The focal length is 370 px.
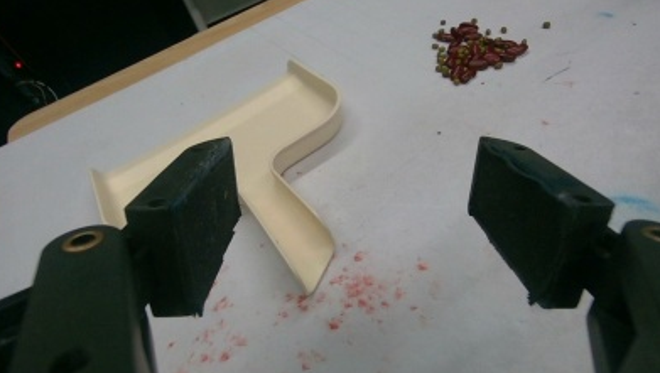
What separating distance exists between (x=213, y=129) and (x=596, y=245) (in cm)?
27.0

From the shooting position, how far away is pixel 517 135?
0.221 meters

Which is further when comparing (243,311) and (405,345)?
(243,311)

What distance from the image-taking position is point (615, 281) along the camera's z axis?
6.8cm

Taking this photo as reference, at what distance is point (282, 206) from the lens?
8.76 inches

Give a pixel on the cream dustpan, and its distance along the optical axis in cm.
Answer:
(257, 142), 26.9 cm

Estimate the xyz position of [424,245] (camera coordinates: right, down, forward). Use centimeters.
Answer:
(4.8, 3.0, 18.6)

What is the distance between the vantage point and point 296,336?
0.555 ft

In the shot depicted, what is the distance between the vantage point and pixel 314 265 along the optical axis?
0.191 m

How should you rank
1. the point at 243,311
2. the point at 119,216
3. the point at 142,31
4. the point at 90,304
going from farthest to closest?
the point at 142,31 > the point at 119,216 > the point at 243,311 > the point at 90,304

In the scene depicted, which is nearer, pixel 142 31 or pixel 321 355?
pixel 321 355

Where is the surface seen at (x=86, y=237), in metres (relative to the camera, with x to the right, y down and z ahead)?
(-0.048, 0.010, 0.072)

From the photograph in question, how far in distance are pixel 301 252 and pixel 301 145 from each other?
2.90 inches

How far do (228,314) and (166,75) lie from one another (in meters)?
0.283

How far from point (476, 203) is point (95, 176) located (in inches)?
10.74

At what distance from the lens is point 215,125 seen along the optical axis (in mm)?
296

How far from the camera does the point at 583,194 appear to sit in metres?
0.075

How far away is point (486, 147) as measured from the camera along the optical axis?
10.0 centimetres
